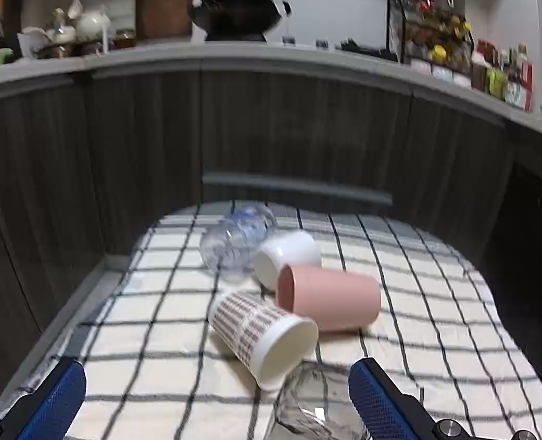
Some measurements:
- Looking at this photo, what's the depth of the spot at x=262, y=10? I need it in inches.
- 35 inches
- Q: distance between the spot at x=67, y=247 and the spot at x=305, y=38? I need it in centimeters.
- 126 centimeters
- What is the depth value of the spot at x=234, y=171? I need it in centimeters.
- 95 centimeters
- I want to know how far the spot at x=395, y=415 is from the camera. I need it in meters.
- 0.07 meters
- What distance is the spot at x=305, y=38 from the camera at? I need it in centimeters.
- 125 centimeters
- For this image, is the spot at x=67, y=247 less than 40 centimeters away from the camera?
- no
